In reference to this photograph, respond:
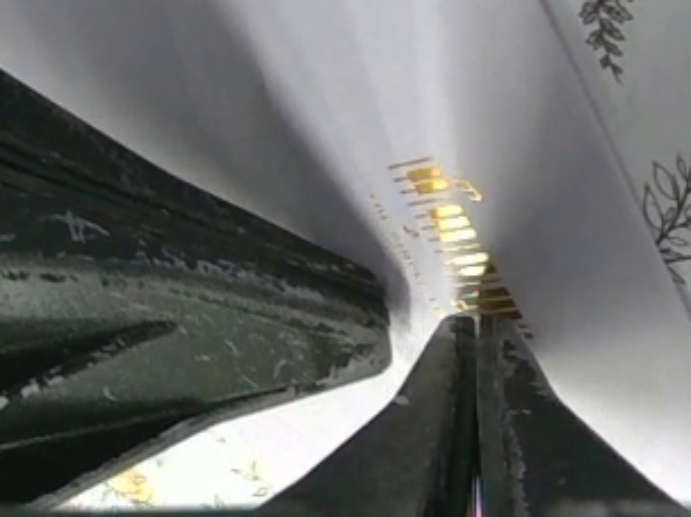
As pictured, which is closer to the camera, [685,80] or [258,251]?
[685,80]

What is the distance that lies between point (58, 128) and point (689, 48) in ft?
0.263

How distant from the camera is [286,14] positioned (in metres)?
0.142

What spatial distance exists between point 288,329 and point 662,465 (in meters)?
0.060

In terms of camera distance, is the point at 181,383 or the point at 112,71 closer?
the point at 181,383

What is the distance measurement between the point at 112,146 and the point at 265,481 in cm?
10.6

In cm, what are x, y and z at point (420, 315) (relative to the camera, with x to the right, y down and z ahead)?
(1.2, 0.9, 15.8)

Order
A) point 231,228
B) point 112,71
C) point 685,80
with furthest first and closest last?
1. point 112,71
2. point 231,228
3. point 685,80

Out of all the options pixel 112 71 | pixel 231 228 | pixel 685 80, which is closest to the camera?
pixel 685 80

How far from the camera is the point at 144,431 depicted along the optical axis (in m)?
0.152

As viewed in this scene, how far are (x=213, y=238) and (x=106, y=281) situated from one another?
18mm

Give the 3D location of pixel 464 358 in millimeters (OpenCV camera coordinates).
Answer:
(15, 13, 124)

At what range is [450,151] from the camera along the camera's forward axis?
137mm

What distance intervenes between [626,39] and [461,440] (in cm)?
5.1

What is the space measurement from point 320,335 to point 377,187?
2.4cm

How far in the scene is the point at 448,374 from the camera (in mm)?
116

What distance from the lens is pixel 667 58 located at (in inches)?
4.36

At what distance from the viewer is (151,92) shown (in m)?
0.169

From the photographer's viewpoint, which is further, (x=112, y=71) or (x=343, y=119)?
(x=112, y=71)

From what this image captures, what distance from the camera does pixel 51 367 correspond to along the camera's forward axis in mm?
135

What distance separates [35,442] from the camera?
151 mm

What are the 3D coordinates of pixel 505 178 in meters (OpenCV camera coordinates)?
(0.022, -0.011, 0.134)

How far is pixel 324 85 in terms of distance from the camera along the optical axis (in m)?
0.145
